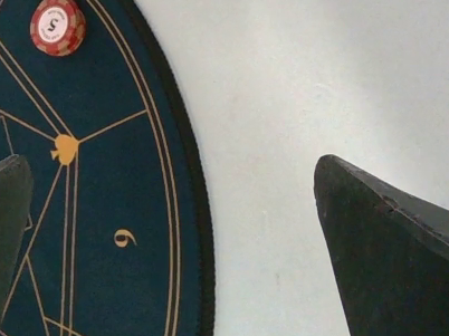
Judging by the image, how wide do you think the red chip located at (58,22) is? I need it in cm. 4.1 cm
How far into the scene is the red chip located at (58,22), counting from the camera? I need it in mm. Roughly 342 mm from the viewpoint.
